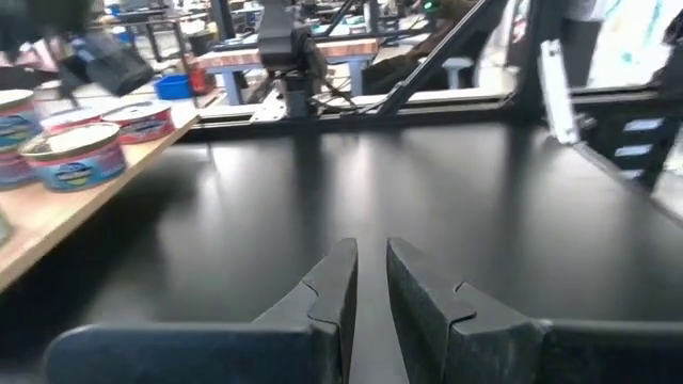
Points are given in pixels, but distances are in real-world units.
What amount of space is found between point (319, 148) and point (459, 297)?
17.11 inches

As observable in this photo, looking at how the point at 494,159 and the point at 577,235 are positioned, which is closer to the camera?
the point at 577,235

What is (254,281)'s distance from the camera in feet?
0.907

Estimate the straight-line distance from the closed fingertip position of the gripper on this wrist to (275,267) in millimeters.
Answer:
195

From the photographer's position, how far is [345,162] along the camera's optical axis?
0.446m

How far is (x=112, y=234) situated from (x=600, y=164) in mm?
533

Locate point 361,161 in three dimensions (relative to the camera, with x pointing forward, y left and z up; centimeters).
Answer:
(44.5, -2.2, 4.4)

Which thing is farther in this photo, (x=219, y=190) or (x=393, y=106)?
(x=393, y=106)

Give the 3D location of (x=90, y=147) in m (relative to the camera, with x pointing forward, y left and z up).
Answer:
(0.333, 0.247, 0.047)

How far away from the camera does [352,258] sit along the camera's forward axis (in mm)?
88

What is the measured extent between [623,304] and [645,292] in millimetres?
22

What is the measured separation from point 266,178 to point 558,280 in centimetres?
31.8

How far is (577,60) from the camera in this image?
258.1cm

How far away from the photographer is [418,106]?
1.898 ft

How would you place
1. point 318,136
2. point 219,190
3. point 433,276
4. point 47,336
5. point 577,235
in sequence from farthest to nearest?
point 318,136 → point 219,190 → point 577,235 → point 47,336 → point 433,276

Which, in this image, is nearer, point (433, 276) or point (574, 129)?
point (433, 276)

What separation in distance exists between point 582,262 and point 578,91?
43.5cm

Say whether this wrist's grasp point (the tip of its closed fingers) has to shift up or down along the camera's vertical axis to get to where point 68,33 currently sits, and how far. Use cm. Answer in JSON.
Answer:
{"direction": "up", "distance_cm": 15.9}

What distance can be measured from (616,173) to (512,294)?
0.772 feet

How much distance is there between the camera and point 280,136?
1.802 feet

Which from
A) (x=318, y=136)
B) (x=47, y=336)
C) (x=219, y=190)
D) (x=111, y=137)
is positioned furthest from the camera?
(x=318, y=136)

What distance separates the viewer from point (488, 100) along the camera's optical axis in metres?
0.568

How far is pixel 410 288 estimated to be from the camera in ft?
0.265

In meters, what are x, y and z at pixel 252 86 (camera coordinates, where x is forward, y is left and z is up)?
(1.850, 0.491, 0.584)

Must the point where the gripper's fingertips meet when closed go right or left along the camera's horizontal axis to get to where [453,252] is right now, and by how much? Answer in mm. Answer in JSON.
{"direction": "right", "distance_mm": 80}

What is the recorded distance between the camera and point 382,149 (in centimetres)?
46.9

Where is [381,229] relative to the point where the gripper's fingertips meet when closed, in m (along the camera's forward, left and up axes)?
(0.210, -0.024, -0.012)
